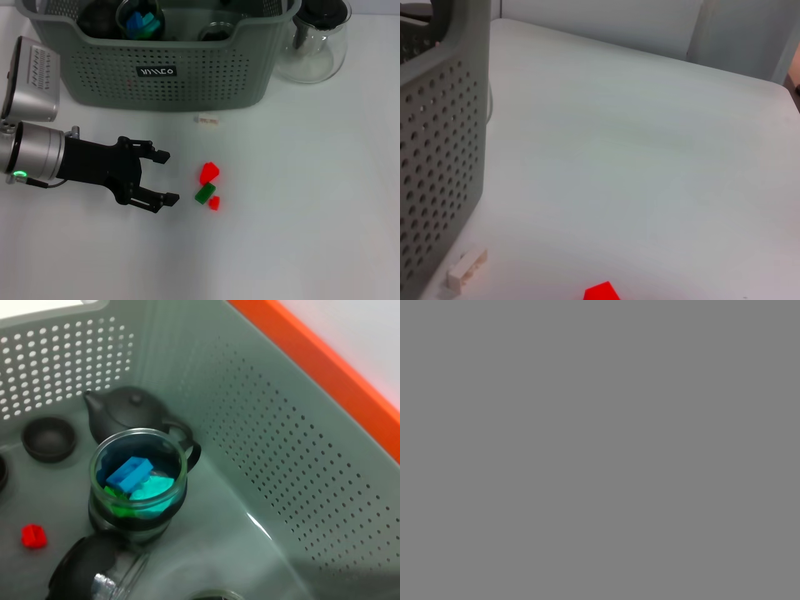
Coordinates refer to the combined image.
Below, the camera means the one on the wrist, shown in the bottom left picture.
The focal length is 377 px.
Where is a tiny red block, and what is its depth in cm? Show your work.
Position in the image: (33, 535)
Edge pixels: (34, 523), (34, 548)
Size in pixels = 548 - 523 = 25 px
Real size ~ 2.1 cm
Depth = focal length * real size / size in pixels = 377 * 2.1 / 25 = 31.7 cm
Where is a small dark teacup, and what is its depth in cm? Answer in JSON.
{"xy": [49, 438], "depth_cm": 37.3}
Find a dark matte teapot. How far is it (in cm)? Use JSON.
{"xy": [125, 412], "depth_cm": 36.8}
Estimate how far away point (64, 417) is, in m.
0.392
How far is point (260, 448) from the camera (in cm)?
35.6
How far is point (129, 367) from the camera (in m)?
0.401
